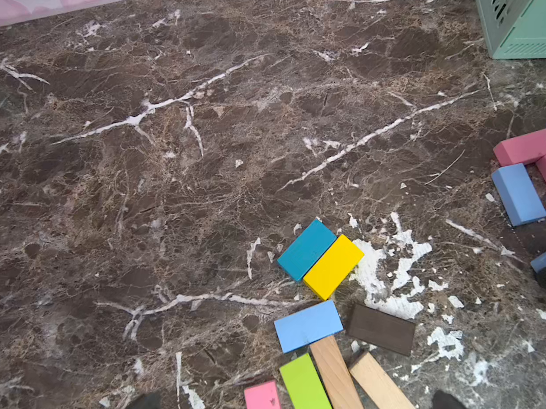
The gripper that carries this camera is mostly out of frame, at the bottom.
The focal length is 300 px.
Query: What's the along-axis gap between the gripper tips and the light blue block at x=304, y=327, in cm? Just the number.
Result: 15.1
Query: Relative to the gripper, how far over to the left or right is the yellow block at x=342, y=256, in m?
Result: 0.049 to the right
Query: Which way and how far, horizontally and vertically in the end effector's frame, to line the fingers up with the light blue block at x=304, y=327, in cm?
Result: 1.0 to the right / 10.5 down
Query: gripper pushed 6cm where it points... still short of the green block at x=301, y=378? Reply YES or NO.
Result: YES
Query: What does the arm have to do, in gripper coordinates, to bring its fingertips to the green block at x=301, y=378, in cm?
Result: 0.7 to the right / 13.5 down / 12.2 forward
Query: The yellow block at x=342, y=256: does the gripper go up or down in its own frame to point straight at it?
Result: down
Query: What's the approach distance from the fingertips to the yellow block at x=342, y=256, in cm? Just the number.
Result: 19.6
